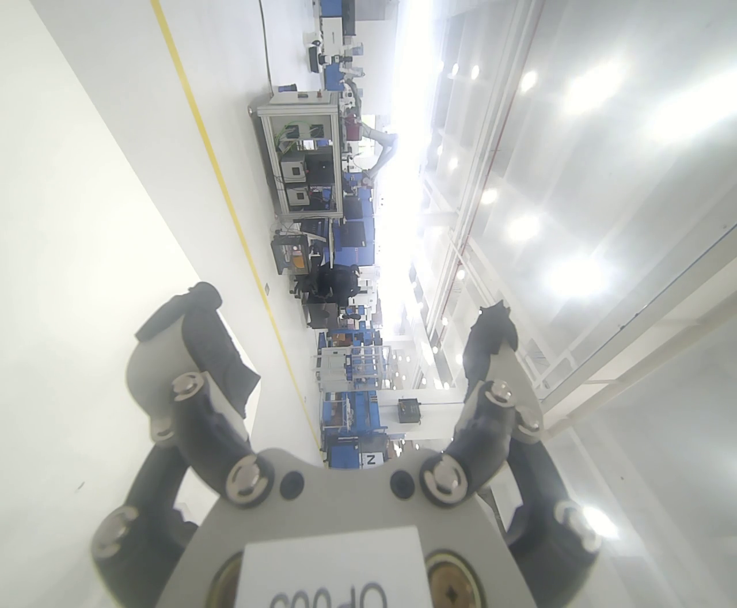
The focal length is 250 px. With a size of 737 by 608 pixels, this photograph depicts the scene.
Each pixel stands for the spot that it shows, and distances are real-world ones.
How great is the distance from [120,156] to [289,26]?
5.266 metres

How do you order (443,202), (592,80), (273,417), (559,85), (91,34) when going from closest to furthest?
(91,34) < (273,417) < (592,80) < (559,85) < (443,202)

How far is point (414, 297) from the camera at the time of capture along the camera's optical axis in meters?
7.620

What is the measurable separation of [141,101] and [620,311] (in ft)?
21.064

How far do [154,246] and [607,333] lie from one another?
6.349m

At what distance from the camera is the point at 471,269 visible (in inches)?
274.40

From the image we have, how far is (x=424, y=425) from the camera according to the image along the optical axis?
6.529m

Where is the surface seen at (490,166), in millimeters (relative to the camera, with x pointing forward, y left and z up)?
(6343, -3371, 3343)

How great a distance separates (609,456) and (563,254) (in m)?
3.728

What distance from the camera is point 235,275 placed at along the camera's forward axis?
2.172 meters

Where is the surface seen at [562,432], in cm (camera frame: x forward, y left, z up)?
(536.6, -434.4, -272.7)

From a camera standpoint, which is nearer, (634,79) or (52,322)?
(52,322)

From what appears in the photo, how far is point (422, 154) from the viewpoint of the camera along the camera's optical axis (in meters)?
7.107

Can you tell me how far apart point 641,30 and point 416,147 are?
4.025m

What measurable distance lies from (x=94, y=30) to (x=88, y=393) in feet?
5.257

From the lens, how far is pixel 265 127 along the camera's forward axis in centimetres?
267.1

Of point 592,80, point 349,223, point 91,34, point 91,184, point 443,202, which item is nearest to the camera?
point 91,184

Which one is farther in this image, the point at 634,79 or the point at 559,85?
the point at 559,85

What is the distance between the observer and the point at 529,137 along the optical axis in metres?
5.336

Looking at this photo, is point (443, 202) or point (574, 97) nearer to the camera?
point (574, 97)

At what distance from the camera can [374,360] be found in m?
6.278

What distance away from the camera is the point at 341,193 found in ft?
10.134

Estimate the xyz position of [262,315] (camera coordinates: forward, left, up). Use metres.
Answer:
(2.696, 0.969, -0.138)
